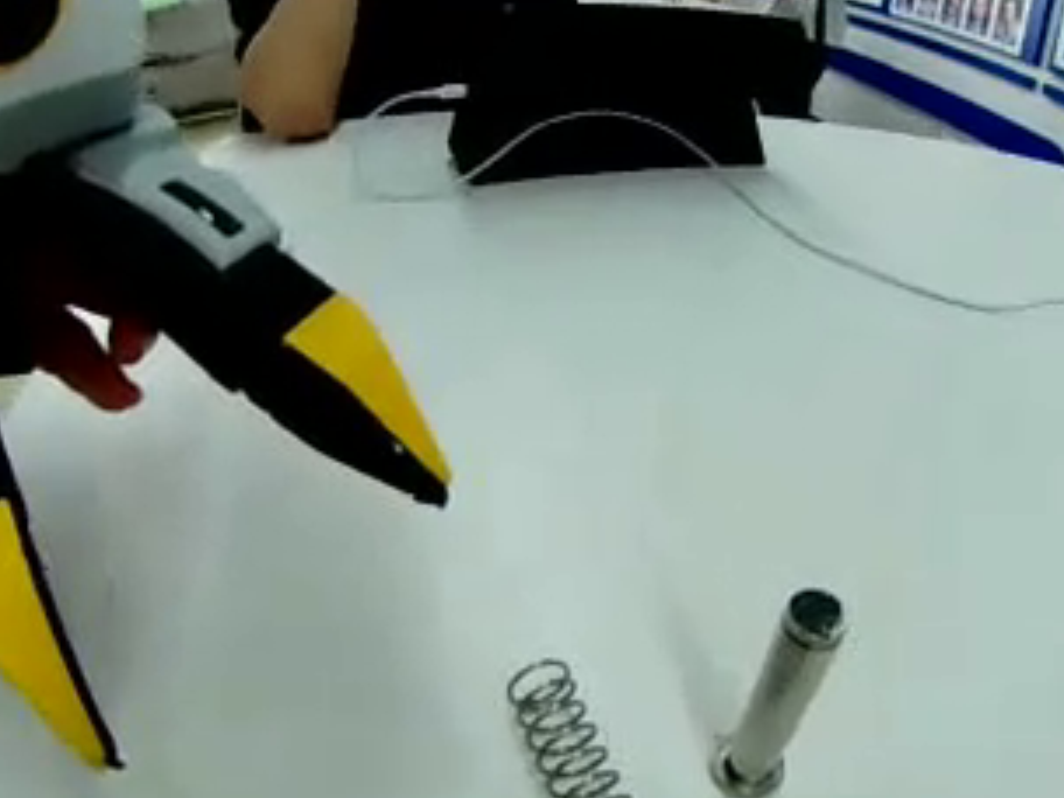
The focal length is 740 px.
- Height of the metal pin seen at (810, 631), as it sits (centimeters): 5.8
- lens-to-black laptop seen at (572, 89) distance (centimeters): 42.9
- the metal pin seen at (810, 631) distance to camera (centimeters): 11.8
